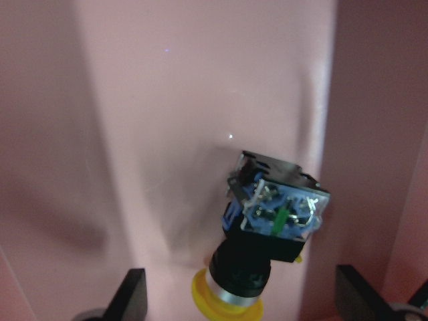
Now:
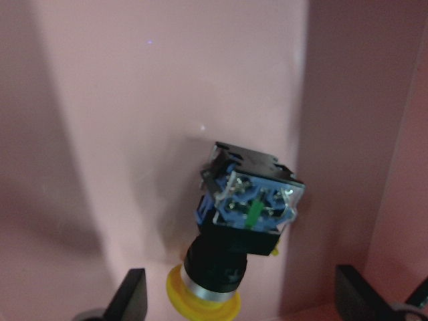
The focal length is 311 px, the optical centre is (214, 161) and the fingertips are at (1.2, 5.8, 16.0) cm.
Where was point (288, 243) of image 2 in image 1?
[310, 250]
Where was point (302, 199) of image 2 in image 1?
[327, 208]
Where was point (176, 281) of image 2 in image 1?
[201, 284]
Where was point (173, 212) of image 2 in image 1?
[198, 217]
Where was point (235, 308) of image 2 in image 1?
[258, 314]
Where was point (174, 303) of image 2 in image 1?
[200, 307]
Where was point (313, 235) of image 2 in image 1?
[334, 244]
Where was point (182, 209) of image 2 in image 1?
[207, 215]
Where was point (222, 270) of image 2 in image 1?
[247, 275]
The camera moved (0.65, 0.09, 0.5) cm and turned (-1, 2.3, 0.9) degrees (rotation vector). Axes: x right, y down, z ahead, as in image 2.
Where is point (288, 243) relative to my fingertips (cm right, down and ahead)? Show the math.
Same point in image 1: (310, 250)
Lens distortion: small
With the camera's turn undone = (310, 250) rotated by (1, -2.3, -0.9) degrees = (297, 242)
Shift in x = 297 − 288 = 9 px, too small to triangulate
Depth by eye ≈ 18.1 cm
Right of the camera = (x − centre x) × depth ÷ focal length = (288 − 214) × 18.1 ÷ 311 = 4.3 cm
Down from the camera = (y − centre y) × depth ÷ focal length = (243 − 161) × 18.1 ÷ 311 = 4.8 cm
Offset = (right, down, depth) − fingertips = (4.3, 4.8, 18.1) − (1.2, 5.8, 16.0) = (3.1, -1.0, 2.1) cm
Between the fingers? no
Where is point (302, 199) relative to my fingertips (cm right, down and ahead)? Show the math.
Same point in image 1: (327, 208)
Lens distortion: small, but the shift is too small to rely on once the turn is undone
Depth by eye ≈ 16.7 cm
Right of the camera = (x − centre x) × depth ÷ focal length = (302 − 214) × 16.7 ÷ 311 = 4.7 cm
Down from the camera = (y − centre y) × depth ÷ focal length = (199 − 161) × 16.7 ÷ 311 = 2.0 cm
Offset = (right, down, depth) − fingertips = (4.7, 2.0, 16.7) − (1.2, 5.8, 16.0) = (3.5, -3.8, 0.7) cm
Between the fingers? no
